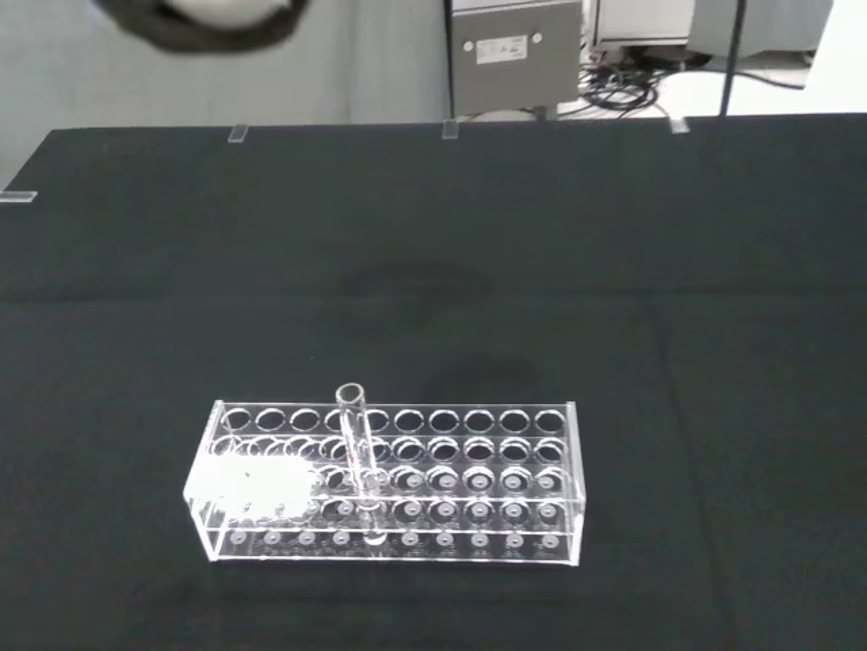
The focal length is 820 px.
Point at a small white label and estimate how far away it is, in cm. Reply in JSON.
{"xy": [496, 46], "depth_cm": 202.7}
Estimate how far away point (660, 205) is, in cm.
86.9
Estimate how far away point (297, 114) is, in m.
1.453
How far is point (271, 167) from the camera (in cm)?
95.4
